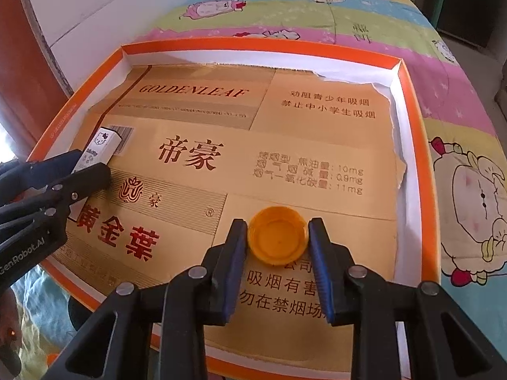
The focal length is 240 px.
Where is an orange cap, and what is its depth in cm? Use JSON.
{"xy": [278, 235], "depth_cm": 11.7}
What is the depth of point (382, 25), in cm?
30.2
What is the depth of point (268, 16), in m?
0.31
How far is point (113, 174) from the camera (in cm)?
15.2
